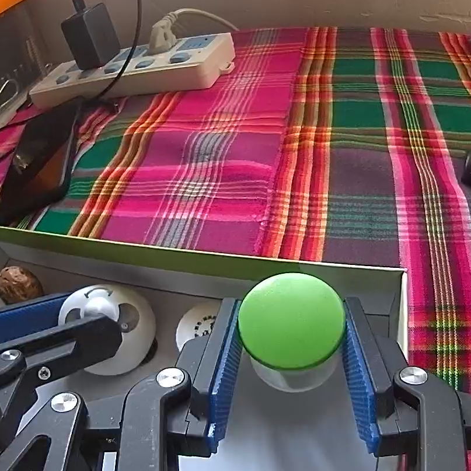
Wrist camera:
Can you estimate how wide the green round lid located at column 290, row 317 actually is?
0.032 m
